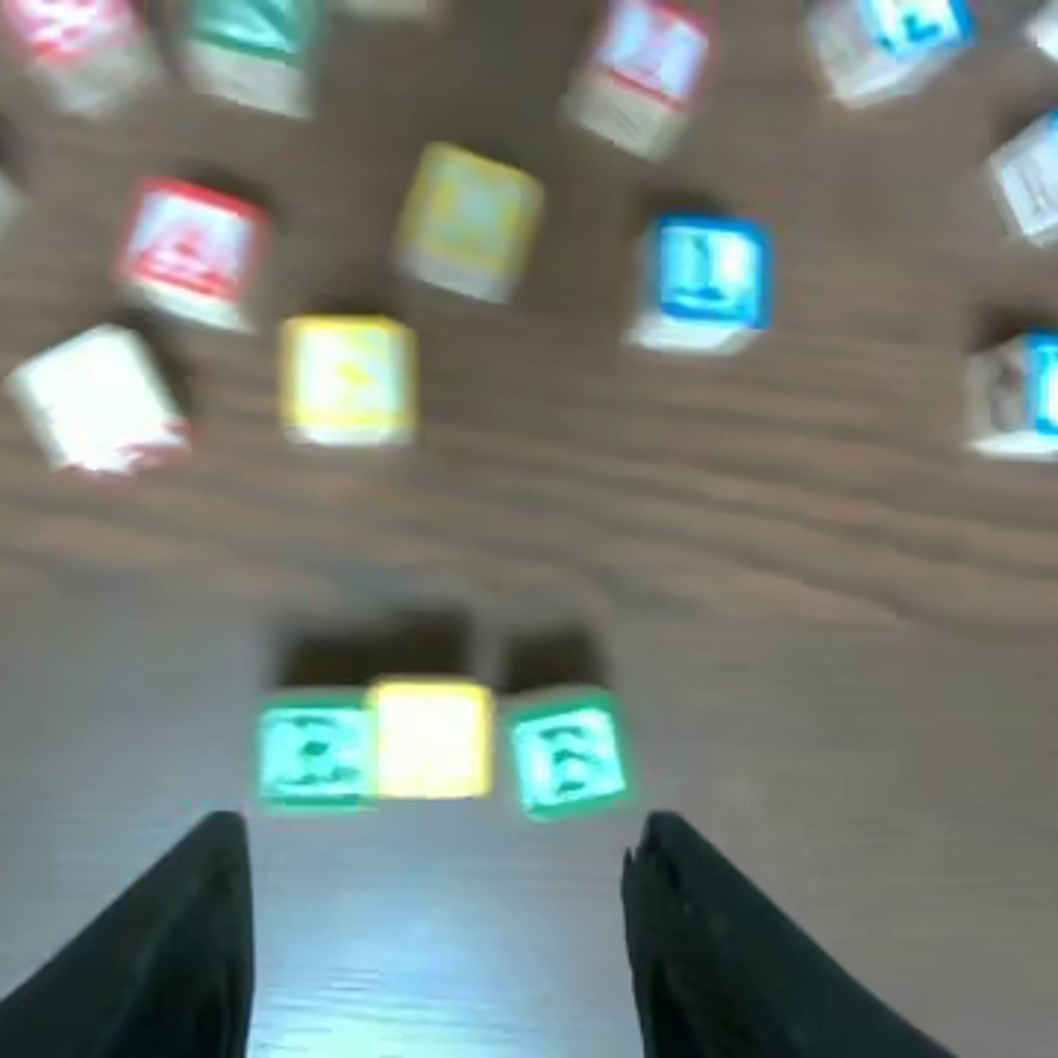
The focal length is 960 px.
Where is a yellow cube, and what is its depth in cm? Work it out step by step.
Pixel: (430, 709)
Edge pixels: (432, 680), (432, 797)
Size in the image = 797 - 680 = 117 px
True size ≈ 3.1 cm
Depth = focal length * true size / size in the image = 960 * 3.1 / 117 = 25.4 cm
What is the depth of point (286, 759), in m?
0.253
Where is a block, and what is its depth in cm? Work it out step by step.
Pixel: (468, 224)
Edge pixels: (409, 204), (527, 243)
Size in the image = sqrt((527 - 409)^2 + (243 - 204)^2) = 124 px
True size ≈ 3.5 cm
Depth = focal length * true size / size in the image = 960 * 3.5 / 124 = 27.1 cm
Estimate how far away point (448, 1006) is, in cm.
28.2
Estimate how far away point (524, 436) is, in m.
0.297
